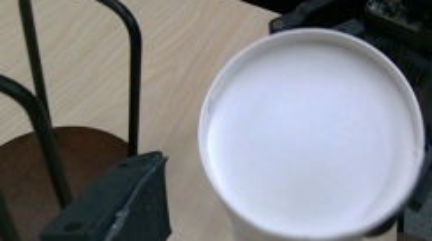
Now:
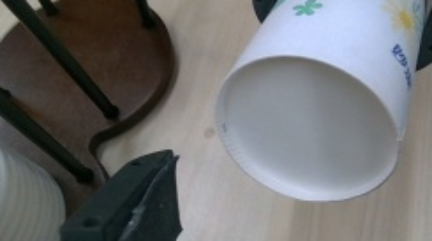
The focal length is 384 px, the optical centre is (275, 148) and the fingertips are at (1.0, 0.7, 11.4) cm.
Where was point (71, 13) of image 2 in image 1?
[66, 140]
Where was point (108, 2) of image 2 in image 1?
[101, 138]
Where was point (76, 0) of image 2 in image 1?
[73, 131]
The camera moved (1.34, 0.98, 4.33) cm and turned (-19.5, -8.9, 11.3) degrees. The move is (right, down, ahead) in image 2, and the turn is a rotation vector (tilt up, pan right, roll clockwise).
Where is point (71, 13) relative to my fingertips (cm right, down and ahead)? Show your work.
In image 1: (66, 140)
Lens distortion: small
With the camera's turn undone = (66, 140) rotated by (19.5, 8.9, -11.3) degrees = (120, 45)
Shift in x = 120 - 71 = 49 px
Pixels from centre = 120 - 275 = -155 px
Depth = (focal length × move right - pixels from centre × move ahead) / shift = (384 × 1.34 - (-155) × 4.33) / 49 = (514.56 - (-671.15)) / 49 = 1185.71 / 49 = 24.2 cm
Right of the camera = (x - centre x) × depth / focal length = (71 - 275) × 24.2 / 384 = -12.9 cm
Down from the camera = (y - centre y) × depth / focal length = (13 - 148) × 24.2 / 384 = -8.5 cm
From the fingertips = (right, down, depth) - fingertips = (-12.9, -8.5, 24.2) - (1.0, 0.7, 11.4) = (-13.9, -9.2, 12.8) cm
Is that point where the fingertips would close? no
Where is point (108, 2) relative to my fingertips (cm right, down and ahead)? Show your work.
In image 1: (101, 138)
Lens distortion: small
With the camera's turn undone = (101, 138) rotated by (19.5, 8.9, -11.3) degrees = (150, 36)
Shift in x = 150 - 108 = 42 px
Pixels from centre = 150 - 275 = -125 px
Depth = (focal length × move right - pixels from centre × move ahead) / shift = (384 × 1.34 - (-125) × 4.33) / 42 = (514.56 - (-541.25)) / 42 = 1055.81 / 42 = 25.1 cm
Right of the camera ≈ -11.1 cm
Down from the camera ≈ -9.7 cm
From the fingertips = (right, down, depth) - fingertips = (-11.1, -9.7, 25.1) - (1.0, 0.7, 11.4) = (-12.1, -10.4, 13.7) cm
Is that point where the fingertips would close? no
